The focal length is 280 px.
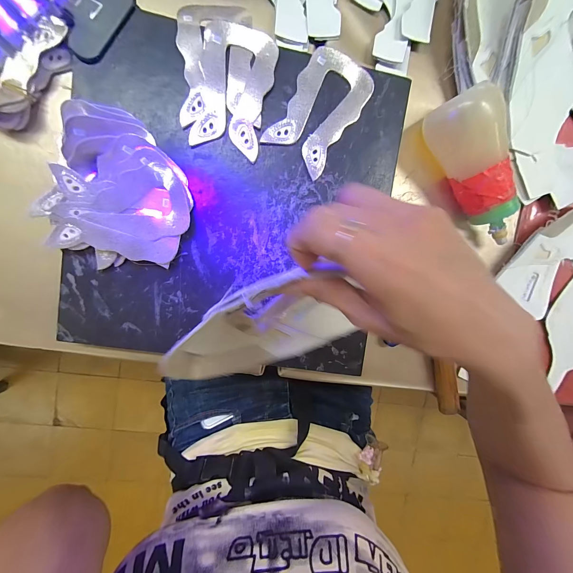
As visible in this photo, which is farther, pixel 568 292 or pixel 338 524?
pixel 568 292

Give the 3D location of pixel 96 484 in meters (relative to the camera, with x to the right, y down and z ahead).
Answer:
(-0.692, 0.723, 1.013)

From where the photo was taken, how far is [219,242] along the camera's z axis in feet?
0.90

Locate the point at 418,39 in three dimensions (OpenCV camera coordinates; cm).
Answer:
(13.4, -25.2, 28.3)

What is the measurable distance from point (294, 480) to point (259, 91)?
0.39 m

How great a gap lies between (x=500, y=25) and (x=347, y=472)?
52.2cm

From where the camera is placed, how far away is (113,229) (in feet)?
0.81

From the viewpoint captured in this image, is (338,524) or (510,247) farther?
(510,247)

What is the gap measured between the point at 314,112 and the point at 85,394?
118.3cm

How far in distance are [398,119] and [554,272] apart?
264 millimetres

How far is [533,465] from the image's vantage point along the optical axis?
206mm

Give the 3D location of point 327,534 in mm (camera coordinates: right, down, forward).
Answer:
(29, 177, 199)

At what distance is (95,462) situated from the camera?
1013mm

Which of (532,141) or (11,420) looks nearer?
(532,141)

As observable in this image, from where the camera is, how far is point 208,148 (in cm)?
26.3

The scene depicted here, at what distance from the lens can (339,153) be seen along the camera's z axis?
0.28 m

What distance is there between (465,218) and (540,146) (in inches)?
4.51

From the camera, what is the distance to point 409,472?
1.16m

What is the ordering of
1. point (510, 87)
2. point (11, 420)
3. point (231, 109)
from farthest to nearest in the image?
point (11, 420) → point (510, 87) → point (231, 109)

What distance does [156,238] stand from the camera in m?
0.26

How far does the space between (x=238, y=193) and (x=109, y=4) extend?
18.5cm

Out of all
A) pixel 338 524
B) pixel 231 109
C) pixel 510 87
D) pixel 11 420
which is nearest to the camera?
pixel 338 524

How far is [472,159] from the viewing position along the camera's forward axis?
10.54 inches
